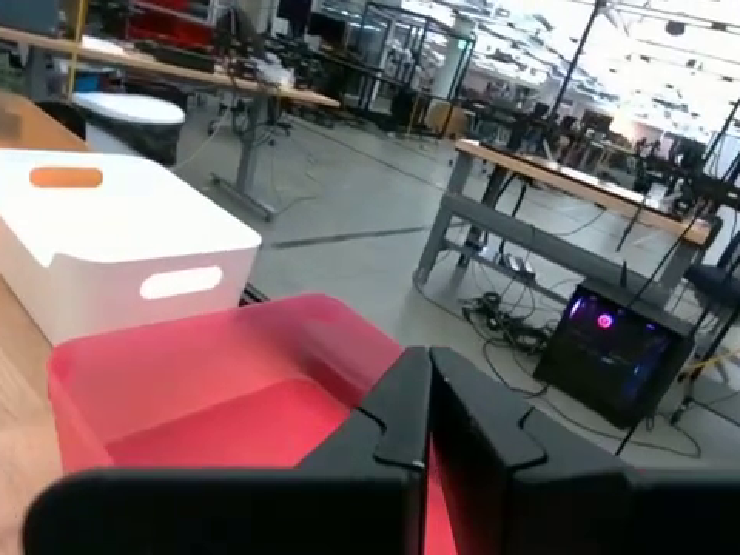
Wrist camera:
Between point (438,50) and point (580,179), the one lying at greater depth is point (438,50).
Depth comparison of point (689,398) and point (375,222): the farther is point (375,222).
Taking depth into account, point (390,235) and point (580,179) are 1.48 m apart.
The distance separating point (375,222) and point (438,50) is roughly 2.79 m.
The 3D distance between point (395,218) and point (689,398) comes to 2.29 m.
